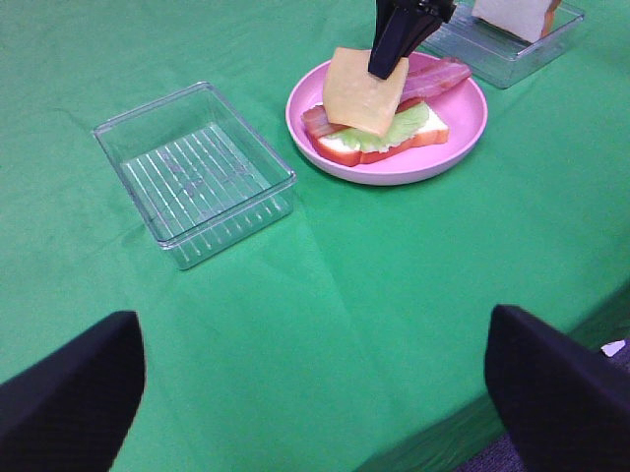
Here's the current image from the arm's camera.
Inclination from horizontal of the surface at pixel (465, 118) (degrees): 36°
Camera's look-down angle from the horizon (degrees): 52°
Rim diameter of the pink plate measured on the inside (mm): 201 millimeters
